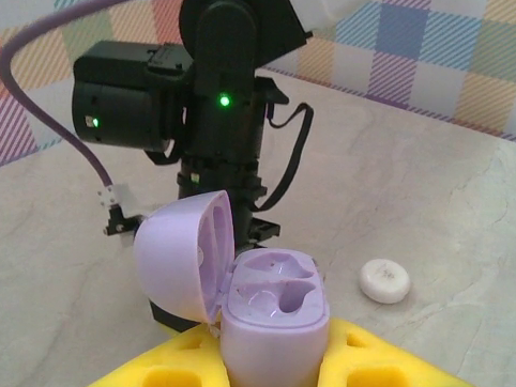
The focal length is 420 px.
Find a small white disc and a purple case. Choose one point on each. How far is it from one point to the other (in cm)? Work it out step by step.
Small white disc: at (384, 279), depth ~ 40.1 cm
Purple case: at (268, 292), depth ~ 7.9 cm
Offset across the image ~ 12.7 cm
Depth offset = 40.1 - 7.9 = 32.2 cm
Total distance = sqrt(offset across the image**2 + depth offset**2) = sqrt(12.7**2 + 32.2**2) = 34.6 cm
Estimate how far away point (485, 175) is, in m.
0.593
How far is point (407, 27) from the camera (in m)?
0.758
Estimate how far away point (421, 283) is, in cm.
42.6
